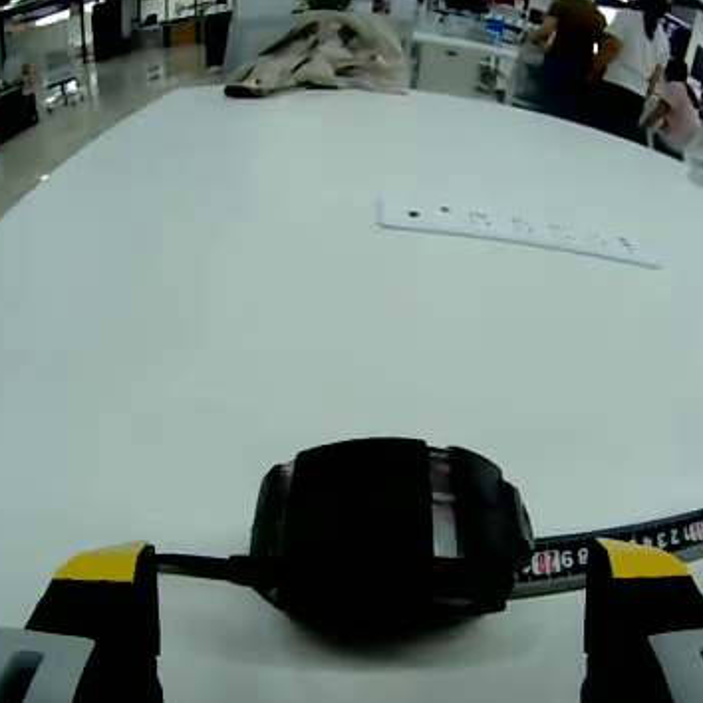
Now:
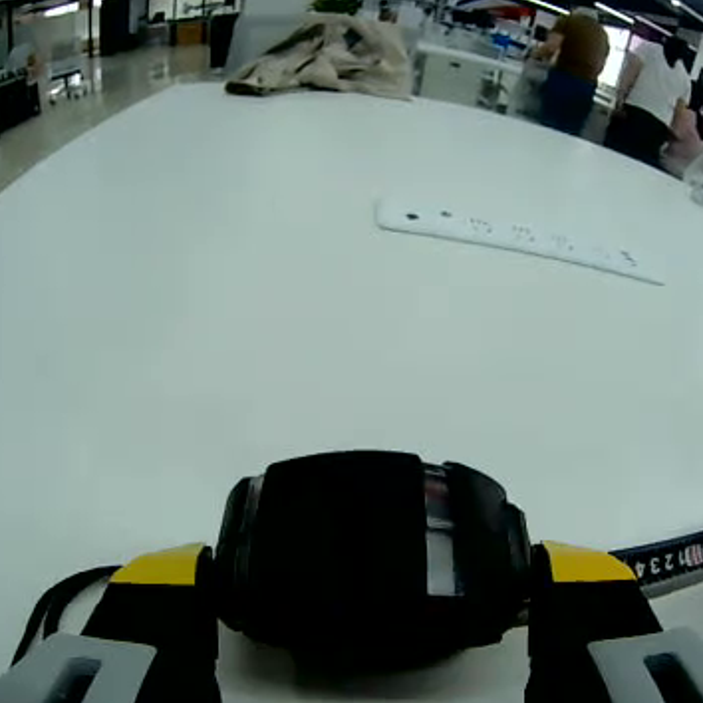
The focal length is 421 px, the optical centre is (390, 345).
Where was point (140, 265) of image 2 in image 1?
[154, 273]
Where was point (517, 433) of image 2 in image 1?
[519, 419]
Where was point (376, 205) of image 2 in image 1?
[377, 204]
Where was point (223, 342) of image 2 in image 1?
[240, 344]
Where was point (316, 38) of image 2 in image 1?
[311, 37]
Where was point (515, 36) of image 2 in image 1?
[510, 20]
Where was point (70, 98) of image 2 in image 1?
[67, 105]
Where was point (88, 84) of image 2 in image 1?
[84, 90]
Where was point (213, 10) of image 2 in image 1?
[206, 10]
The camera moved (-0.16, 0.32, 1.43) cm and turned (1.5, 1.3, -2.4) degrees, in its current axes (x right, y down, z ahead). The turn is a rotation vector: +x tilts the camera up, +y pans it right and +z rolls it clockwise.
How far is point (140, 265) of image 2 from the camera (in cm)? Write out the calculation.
In image 1: (154, 273)
Lens distortion: too large to triangulate
Estimated depth ~ 25.2 cm
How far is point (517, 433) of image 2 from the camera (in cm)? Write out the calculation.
In image 1: (519, 419)
Lens distortion: small
Corrected for the turn = (519, 419) rotated by (-1.5, -1.3, 2.4) degrees = (506, 435)
Parallax in x = 506 - 517 = -11 px
Pixels from centre = 506 - 390 = 116 px
Depth = (focal length * move right - pixels from centre * move ahead) / parallax = (421 * (-0.16) - 116 * 1.43) / (-11) = (-67.36 - 165.88) / (-11) = -233.24 / (-11) = 21.2 cm
